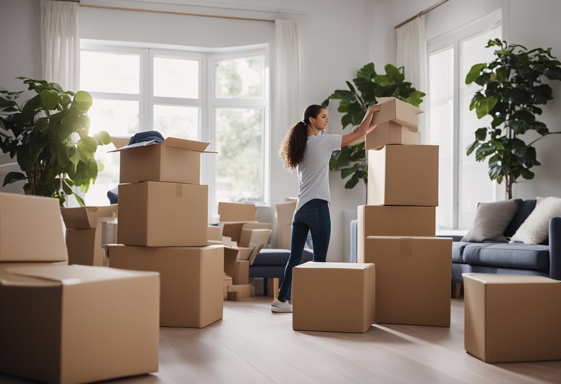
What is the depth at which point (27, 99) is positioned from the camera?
18.6 feet

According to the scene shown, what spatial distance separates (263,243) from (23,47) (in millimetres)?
3179

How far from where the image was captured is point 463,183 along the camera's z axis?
563 cm

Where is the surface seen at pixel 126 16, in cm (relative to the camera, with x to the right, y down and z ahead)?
(-164, -186, 592)

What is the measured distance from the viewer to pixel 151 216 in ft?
10.1

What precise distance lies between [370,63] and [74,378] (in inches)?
193

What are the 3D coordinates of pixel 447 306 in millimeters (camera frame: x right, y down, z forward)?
(939, 644, 3121)

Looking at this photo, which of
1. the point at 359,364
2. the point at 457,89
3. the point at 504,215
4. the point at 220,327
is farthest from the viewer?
the point at 457,89

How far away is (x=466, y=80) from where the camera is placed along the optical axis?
4895 millimetres

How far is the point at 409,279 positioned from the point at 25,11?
4768 millimetres

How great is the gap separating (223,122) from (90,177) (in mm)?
1835

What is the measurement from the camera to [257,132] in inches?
255

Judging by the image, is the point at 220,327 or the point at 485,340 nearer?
the point at 485,340

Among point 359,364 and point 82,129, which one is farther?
point 82,129

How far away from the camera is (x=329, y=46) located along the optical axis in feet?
20.9

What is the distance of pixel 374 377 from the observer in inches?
81.3

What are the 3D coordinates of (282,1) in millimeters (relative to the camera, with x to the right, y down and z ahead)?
(23, -2149, 6273)

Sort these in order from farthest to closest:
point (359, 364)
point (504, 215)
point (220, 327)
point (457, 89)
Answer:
1. point (457, 89)
2. point (504, 215)
3. point (220, 327)
4. point (359, 364)

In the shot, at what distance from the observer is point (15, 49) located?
18.5 ft

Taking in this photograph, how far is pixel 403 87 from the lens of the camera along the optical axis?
5688mm

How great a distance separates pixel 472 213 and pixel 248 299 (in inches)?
96.0

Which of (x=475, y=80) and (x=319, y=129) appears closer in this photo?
(x=319, y=129)

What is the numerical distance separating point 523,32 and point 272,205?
9.85 ft
